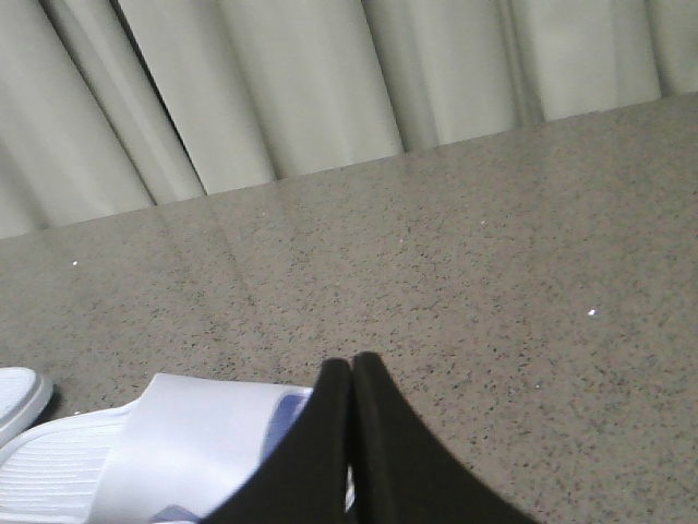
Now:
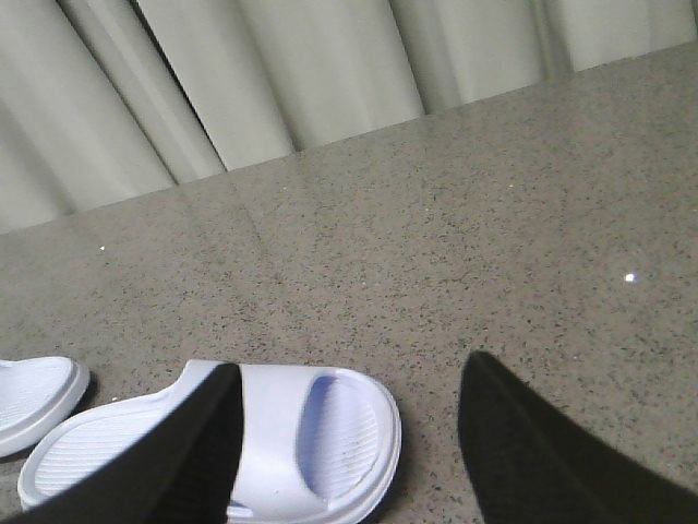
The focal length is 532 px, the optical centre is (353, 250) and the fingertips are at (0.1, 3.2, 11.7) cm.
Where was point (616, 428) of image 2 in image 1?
[575, 455]
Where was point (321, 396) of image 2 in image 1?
[288, 415]
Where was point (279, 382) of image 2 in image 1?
[246, 399]
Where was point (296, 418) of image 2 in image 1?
[261, 436]
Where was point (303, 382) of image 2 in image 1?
[270, 400]
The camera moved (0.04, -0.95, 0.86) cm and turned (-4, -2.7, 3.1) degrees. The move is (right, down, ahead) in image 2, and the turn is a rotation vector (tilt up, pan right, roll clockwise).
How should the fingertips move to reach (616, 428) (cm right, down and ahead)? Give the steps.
Match in image 1: (575, 455)
Lens distortion: small
Without the rotation = (575, 455) rotated by (4, 2.7, -3.1) degrees = (609, 404)
Shift in y = 404 − 428 = -24 px
Pixels from centre = 404 − 250 = 154 px
Depth = (focal length × move down − pixels from centre × move ahead) ÷ shift = (532 × (-0.95) − 154 × 0.86) ÷ (-24) = (-505.4 − 132.44) ÷ (-24) = -637.84 ÷ (-24) = 26.6 cm
Right of the camera ≈ 13.0 cm
Down from the camera ≈ 8.7 cm
Offset = (right, down, depth) − fingertips = (13.0, 8.7, 26.6) − (0.1, 3.2, 11.7) = (12.9, 5.5, 14.9) cm
Between the fingers? no
